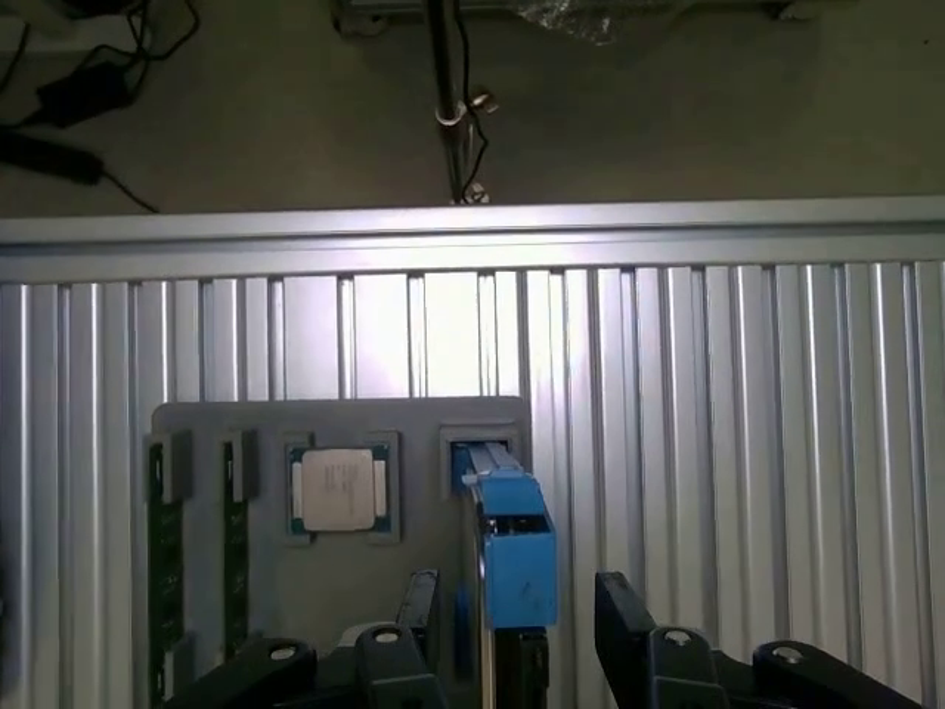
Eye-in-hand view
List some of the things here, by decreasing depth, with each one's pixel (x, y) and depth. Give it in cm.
1. black power adapter: [84, 93], 115.8 cm
2. gray plastic tray: [318, 588], 30.9 cm
3. green RAM module: [235, 507], 29.8 cm
4. green RAM module: [164, 517], 29.6 cm
5. blue plastic device: [516, 528], 16.4 cm

